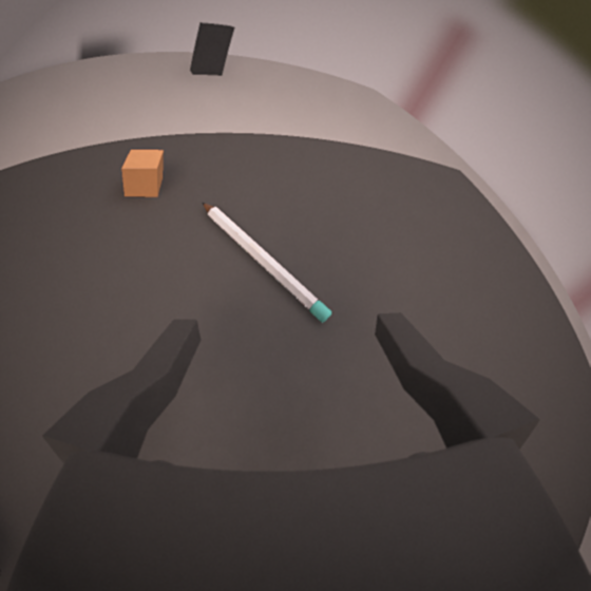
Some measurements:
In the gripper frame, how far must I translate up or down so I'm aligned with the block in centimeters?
6 up
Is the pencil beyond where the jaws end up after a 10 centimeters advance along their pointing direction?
no
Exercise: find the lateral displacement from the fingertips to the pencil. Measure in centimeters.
1 to the left
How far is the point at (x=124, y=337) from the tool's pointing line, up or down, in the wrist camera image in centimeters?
2 down
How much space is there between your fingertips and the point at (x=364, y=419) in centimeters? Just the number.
8
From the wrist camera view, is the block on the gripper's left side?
yes
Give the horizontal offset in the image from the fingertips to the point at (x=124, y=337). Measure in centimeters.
8 to the left
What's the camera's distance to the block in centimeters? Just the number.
15
